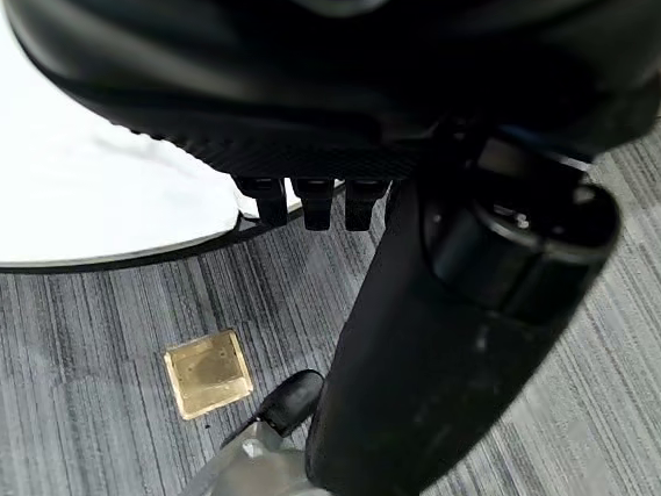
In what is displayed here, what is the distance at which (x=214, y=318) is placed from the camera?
62.7 centimetres

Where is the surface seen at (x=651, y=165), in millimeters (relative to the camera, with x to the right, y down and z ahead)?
(823, -211, 886)

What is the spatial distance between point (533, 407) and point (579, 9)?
765 millimetres

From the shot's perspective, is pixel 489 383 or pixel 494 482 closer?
pixel 489 383

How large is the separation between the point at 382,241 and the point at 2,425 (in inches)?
29.49

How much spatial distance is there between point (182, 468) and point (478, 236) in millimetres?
659

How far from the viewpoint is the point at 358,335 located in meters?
0.07

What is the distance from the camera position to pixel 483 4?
1.65 inches

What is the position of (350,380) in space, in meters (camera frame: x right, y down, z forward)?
(0.004, 0.029, 0.074)

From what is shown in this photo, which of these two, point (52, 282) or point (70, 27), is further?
point (52, 282)

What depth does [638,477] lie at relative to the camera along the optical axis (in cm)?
60.8

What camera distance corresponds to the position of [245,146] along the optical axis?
70 millimetres

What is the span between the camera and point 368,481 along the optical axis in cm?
8.3

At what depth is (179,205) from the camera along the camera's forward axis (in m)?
0.29

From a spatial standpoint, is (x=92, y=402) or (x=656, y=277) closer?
(x=92, y=402)

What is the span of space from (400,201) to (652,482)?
3.013 feet

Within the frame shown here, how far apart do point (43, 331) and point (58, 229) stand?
0.45 metres

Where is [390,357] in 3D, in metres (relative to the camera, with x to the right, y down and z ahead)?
(0.011, 0.021, 0.065)

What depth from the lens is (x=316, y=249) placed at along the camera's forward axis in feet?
2.27

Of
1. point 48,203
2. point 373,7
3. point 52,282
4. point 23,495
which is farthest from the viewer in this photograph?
point 52,282

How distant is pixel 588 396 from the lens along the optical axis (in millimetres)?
653

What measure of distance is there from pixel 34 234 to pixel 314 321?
0.44 m

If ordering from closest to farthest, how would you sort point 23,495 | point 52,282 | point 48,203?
point 48,203, point 23,495, point 52,282
